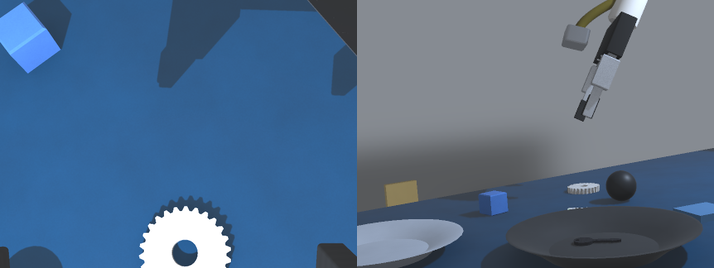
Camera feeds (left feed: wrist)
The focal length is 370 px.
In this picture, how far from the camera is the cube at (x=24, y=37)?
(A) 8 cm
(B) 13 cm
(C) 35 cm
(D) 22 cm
(D)
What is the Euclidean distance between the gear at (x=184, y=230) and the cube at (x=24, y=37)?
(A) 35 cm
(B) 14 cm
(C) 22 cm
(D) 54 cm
(B)
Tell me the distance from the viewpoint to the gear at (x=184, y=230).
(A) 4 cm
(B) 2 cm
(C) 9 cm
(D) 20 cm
(D)
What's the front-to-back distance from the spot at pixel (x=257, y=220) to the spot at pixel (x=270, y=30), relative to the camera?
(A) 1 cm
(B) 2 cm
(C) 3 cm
(C)
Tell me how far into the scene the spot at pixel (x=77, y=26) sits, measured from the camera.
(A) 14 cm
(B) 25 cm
(B)
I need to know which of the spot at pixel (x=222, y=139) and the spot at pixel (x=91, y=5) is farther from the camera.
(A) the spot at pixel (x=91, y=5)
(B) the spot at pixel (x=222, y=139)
(A)
